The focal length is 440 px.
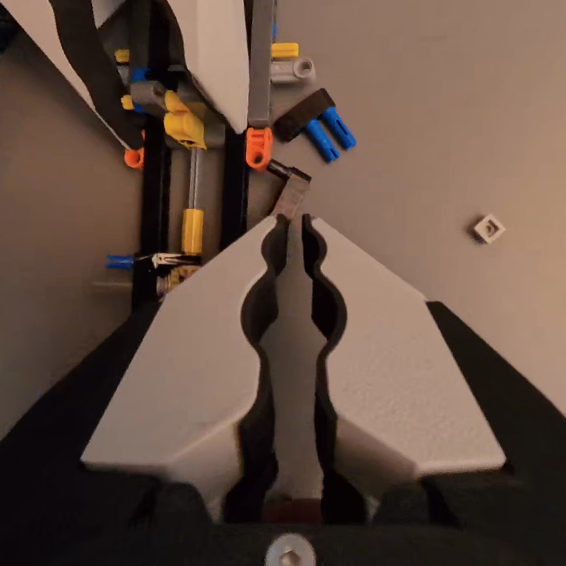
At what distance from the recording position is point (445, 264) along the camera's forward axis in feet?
0.52

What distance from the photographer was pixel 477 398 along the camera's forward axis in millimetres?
74

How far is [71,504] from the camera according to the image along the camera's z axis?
0.06m

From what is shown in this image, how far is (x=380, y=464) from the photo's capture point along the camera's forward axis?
0.07 meters

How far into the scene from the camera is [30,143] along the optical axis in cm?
17.9

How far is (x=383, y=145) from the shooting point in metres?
0.16

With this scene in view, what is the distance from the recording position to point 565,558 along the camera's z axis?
54 millimetres

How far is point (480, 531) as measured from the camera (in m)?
0.06

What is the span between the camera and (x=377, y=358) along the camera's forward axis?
0.08 meters
